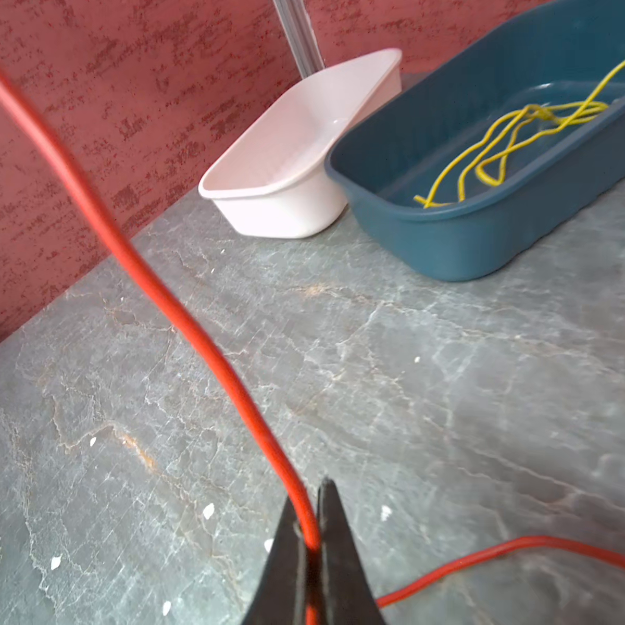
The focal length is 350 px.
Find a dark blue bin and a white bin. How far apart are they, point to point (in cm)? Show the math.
Dark blue bin: at (546, 57), depth ≈ 30.5 cm
White bin: at (275, 194), depth ≈ 29.7 cm
Difference in the image plane ≈ 26.0 cm
Depth difference = 30.5 − 29.7 = 0.8 cm
Straight-line distance = √(difference in the image plane² + depth difference²) = √(26.0² + 0.8²) = 26.0 cm
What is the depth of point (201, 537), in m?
0.196
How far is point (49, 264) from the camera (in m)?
0.565
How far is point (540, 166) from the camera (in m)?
0.171
